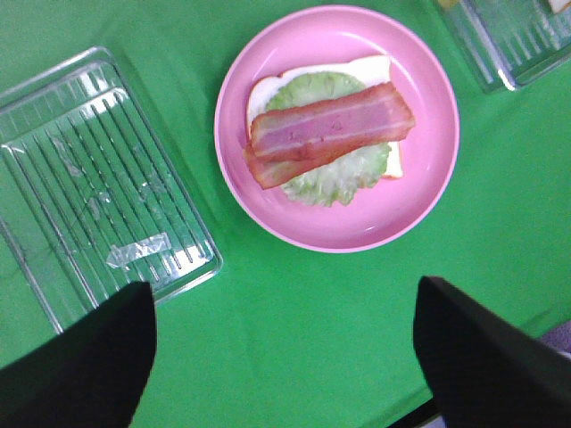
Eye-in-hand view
| approach-axis distance from fingertips to the bacon strips at pixel (330,133) (m) | 0.263 |
| the bacon strips at pixel (330,133) lateral position vs fingertips (m) | 0.043 to the right |
